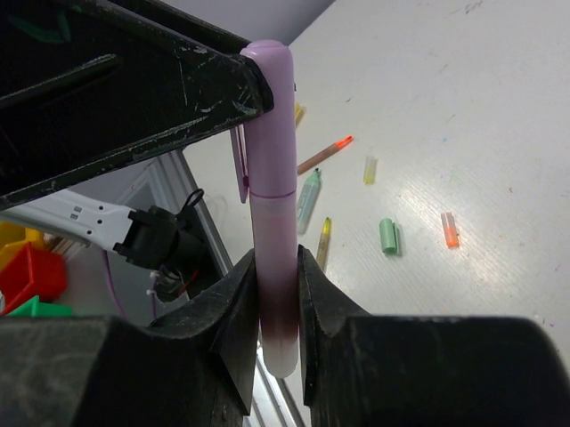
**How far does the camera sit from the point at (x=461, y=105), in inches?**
18.0in

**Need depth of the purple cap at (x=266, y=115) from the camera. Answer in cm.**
9.5cm

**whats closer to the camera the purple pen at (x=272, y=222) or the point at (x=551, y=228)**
the purple pen at (x=272, y=222)

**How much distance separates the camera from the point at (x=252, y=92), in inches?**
3.3in

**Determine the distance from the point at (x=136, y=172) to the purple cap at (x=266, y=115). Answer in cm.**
77.9cm

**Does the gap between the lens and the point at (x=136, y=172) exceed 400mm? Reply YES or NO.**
YES

